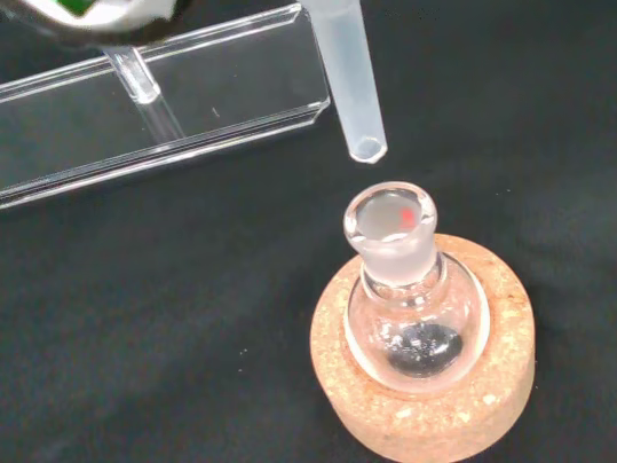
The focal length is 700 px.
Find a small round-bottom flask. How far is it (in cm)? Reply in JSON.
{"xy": [416, 320], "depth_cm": 22.1}
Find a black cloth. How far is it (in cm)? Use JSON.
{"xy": [158, 291], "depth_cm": 31.1}
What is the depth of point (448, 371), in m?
0.23
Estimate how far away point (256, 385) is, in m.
0.27
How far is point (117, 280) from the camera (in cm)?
32.0
